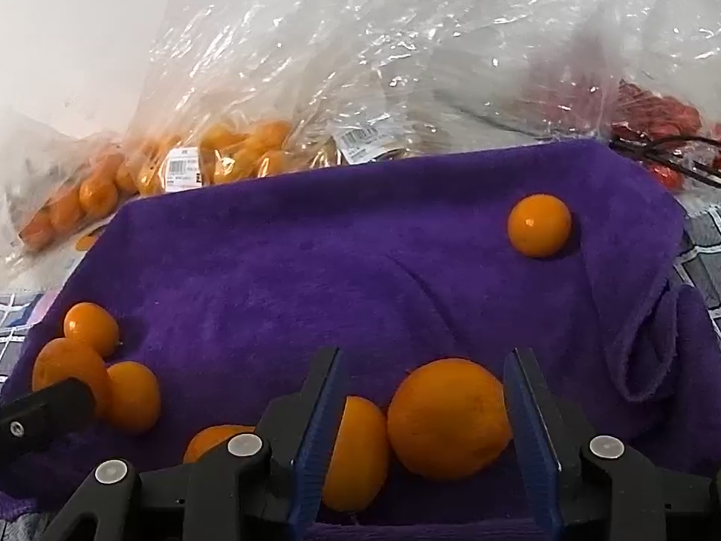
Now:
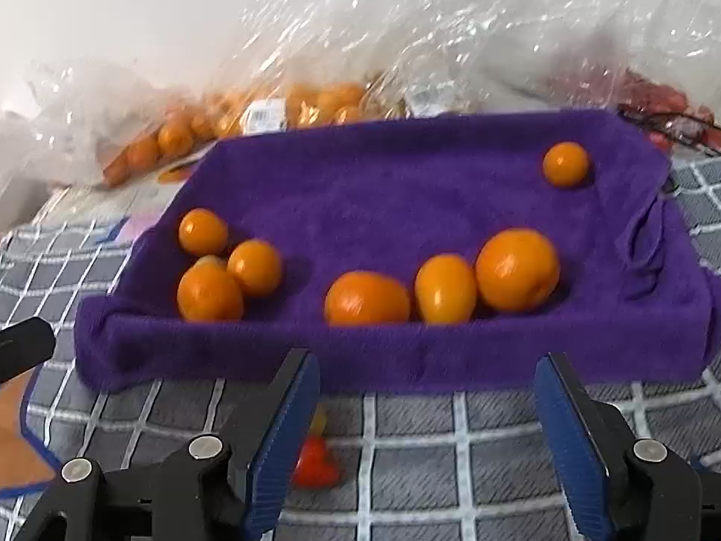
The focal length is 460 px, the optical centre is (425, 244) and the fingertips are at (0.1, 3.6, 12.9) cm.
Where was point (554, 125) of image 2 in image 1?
[524, 167]
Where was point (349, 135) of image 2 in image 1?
[263, 193]
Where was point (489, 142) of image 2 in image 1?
[438, 194]
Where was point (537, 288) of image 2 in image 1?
[478, 454]
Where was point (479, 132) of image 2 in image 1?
[425, 182]
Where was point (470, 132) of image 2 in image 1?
[413, 182]
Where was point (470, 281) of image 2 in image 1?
[381, 438]
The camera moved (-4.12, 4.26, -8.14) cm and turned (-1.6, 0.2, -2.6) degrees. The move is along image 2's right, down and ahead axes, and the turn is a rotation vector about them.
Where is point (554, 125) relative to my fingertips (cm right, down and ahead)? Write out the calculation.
In image 1: (524, 167)
Lens distortion: too large to triangulate
Estimated depth ~ 33.5 cm
Right of the camera ~ 9.9 cm
Down from the camera ~ -9.1 cm
Offset = (right, down, depth) - fingertips = (9.9, -9.1, 33.5) - (0.1, 3.6, 12.9) = (9.8, -12.7, 20.6) cm
Would the fingertips close on that exact spot? no
